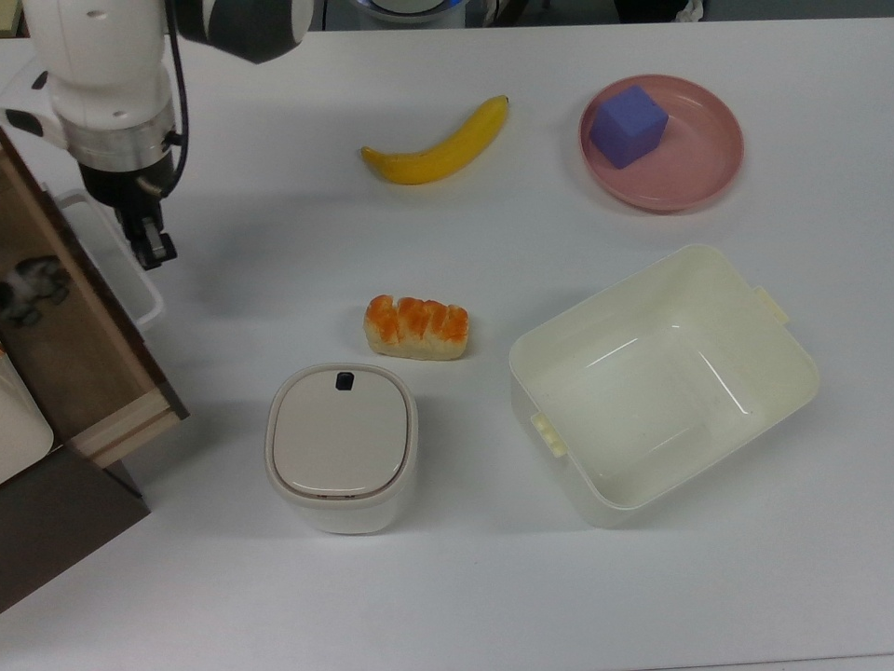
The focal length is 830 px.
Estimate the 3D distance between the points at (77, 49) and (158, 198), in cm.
17.5
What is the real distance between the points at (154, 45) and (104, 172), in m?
0.131
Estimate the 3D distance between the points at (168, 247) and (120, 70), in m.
0.197
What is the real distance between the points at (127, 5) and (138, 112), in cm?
9.1
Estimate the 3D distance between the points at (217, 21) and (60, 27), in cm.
11.4
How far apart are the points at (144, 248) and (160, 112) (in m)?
0.149
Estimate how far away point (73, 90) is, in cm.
58.4
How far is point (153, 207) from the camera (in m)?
0.709
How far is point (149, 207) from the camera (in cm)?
70.7
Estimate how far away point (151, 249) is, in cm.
73.1
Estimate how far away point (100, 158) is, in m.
0.636
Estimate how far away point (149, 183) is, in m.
0.686
